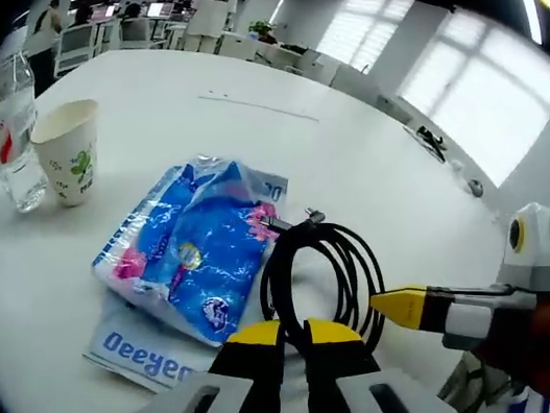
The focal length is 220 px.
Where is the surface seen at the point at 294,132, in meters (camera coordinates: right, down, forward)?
(0.036, -0.141, 0.406)

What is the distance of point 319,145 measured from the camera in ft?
1.34

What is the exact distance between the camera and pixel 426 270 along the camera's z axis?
0.26m

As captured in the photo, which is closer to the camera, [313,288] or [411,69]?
[313,288]

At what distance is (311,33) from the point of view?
3.74 m

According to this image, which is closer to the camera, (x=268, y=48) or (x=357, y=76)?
(x=357, y=76)

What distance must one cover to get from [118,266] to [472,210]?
1.12 meters

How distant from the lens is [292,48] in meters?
2.90

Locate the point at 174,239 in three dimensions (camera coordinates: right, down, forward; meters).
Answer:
(-0.066, 0.020, 0.134)

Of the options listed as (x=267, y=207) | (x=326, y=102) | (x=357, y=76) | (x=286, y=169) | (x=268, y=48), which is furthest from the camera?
(x=268, y=48)

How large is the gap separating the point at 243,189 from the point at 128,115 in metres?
0.26

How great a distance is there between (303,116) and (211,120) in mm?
247

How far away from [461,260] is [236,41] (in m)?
3.22

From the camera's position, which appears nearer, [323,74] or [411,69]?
[411,69]

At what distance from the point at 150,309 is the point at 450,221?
2.073ft

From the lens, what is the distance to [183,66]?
527mm

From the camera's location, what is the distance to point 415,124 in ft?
7.18

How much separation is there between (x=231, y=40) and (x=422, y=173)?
2912 mm

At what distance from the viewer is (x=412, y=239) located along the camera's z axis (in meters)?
0.31

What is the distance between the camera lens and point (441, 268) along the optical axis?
285 millimetres

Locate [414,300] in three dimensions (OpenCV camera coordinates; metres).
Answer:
(0.093, 0.062, 0.116)

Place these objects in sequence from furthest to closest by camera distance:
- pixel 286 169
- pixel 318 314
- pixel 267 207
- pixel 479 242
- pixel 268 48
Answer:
pixel 268 48 → pixel 479 242 → pixel 286 169 → pixel 267 207 → pixel 318 314

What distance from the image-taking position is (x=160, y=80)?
0.40 m
